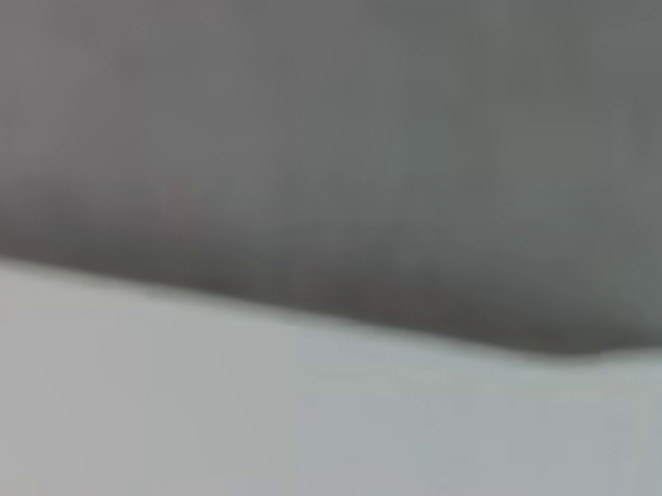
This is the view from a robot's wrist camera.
Let me know the depth of the point at x=405, y=15. [inches]
21.6 inches
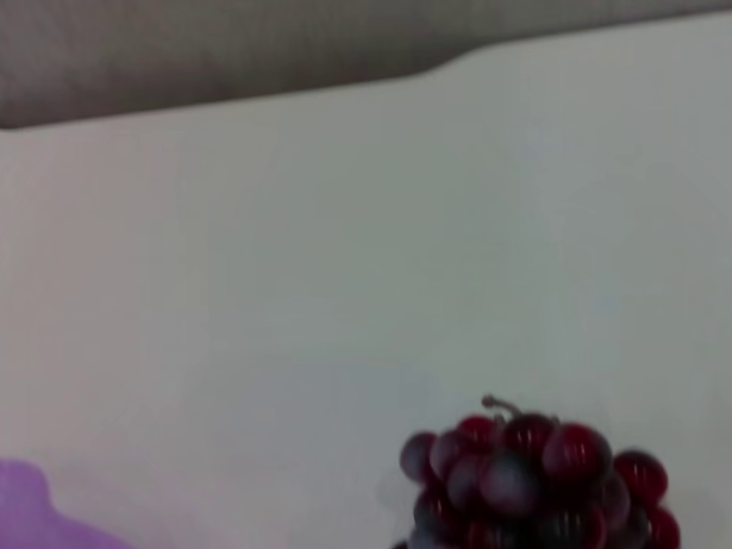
Let me know the depth of the point at x=286, y=92. [inches]
22.5 inches
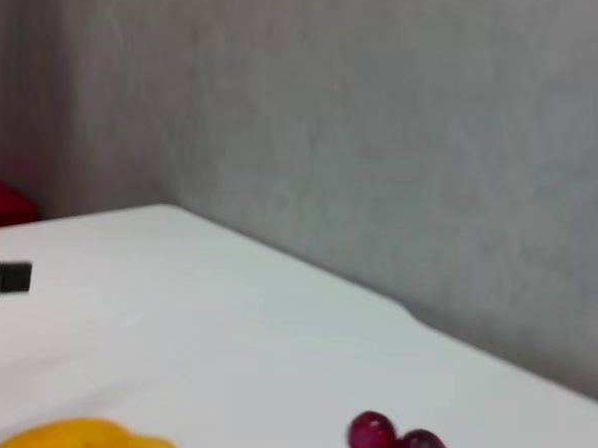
Let me know the depth of the point at x=155, y=283. [inches]
26.1 inches
